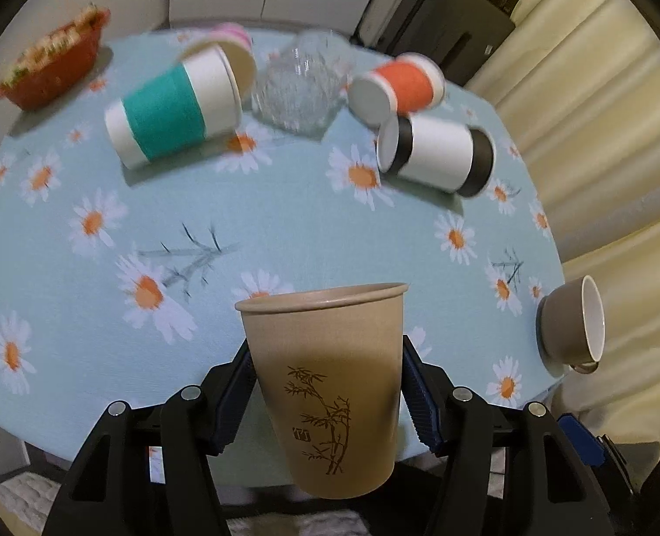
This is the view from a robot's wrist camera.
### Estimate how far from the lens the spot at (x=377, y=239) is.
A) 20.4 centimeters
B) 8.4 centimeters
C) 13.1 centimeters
A) 20.4 centimeters

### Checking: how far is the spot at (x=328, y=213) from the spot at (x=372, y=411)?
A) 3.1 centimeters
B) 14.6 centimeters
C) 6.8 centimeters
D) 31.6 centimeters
B) 14.6 centimeters

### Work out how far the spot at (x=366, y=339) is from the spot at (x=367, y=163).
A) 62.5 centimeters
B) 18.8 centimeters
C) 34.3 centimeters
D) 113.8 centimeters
B) 18.8 centimeters

